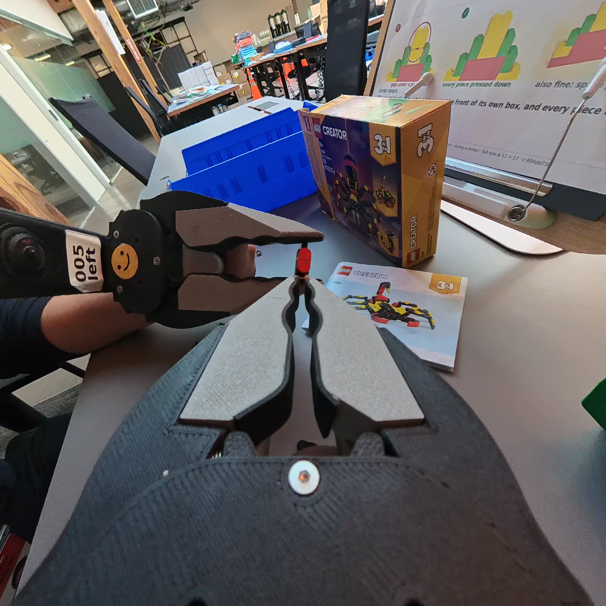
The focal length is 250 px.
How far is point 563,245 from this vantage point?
0.604ft

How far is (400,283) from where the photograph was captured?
264mm

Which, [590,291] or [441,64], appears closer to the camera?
[590,291]

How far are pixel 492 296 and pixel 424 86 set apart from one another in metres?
0.225

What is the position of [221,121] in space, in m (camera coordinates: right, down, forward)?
(-0.459, -1.019, 1.424)

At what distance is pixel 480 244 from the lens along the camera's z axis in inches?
10.85

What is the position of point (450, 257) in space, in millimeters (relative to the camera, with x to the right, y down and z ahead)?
(159, -50, 275)

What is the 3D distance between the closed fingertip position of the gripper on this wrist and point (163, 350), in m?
0.227

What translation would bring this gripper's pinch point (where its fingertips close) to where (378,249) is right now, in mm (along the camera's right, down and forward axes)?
(90, -49, 150)

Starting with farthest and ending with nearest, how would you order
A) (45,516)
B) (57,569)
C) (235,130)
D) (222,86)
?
(222,86), (235,130), (45,516), (57,569)

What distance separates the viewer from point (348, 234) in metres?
0.351

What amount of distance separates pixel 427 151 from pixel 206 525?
250 millimetres

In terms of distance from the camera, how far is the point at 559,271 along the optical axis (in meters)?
0.229

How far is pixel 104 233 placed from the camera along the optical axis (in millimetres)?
2990

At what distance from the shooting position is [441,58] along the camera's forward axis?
0.800 feet

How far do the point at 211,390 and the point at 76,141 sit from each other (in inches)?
237.27

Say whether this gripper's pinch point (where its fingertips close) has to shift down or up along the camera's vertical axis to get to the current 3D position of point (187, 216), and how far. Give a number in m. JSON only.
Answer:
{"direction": "up", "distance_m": 0.044}

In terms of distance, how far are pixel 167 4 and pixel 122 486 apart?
8.032 m

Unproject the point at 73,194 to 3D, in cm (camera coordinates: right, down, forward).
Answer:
(-354.1, -167.4, 391.5)

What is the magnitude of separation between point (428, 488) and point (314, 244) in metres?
0.330

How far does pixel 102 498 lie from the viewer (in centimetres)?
5.0

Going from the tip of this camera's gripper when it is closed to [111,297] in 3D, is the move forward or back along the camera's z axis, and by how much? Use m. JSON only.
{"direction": "forward", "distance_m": 0.134}

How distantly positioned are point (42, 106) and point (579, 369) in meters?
6.049

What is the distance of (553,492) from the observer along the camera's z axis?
0.140 metres

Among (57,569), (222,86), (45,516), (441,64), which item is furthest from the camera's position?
(222,86)

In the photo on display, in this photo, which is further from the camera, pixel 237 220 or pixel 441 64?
pixel 441 64
